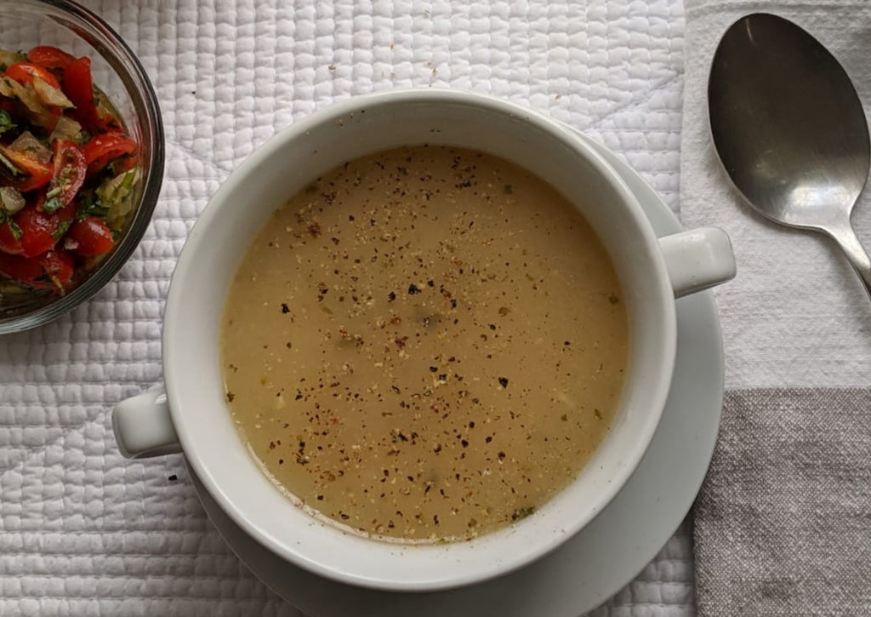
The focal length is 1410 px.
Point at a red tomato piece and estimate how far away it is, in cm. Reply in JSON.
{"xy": [81, 93], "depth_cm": 36.3}
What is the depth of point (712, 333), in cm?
34.1
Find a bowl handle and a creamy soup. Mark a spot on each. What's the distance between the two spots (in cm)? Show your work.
Bowl handle: pixel (697, 259), depth: about 30.9 cm
Creamy soup: pixel (424, 344), depth: about 33.3 cm
Offset in the image plane: about 6.3 cm
Depth offset = 33.3 - 30.9 = 2.4 cm
Straight-line distance = sqrt(offset in the image plane^2 + depth offset^2) = sqrt(6.3^2 + 2.4^2) = 6.7 cm
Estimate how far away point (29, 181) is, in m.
0.350
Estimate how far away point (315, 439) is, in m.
0.333
